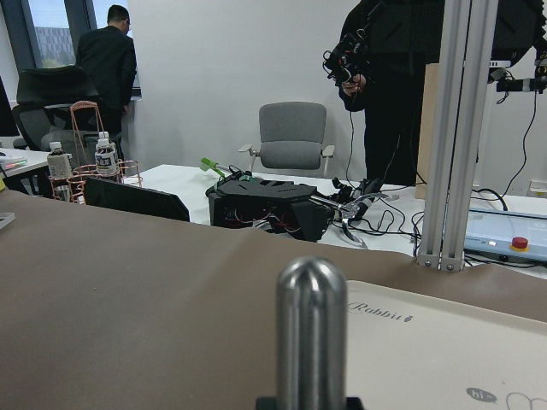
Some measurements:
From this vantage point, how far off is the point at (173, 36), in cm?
About 282.7 centimetres from the camera.
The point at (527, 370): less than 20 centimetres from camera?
no
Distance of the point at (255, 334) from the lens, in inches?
20.1 inches.
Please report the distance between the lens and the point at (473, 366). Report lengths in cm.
About 44.2 centimetres from the camera.
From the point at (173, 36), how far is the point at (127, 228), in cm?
That's roughly 237.6 centimetres.
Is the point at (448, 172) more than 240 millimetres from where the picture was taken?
yes
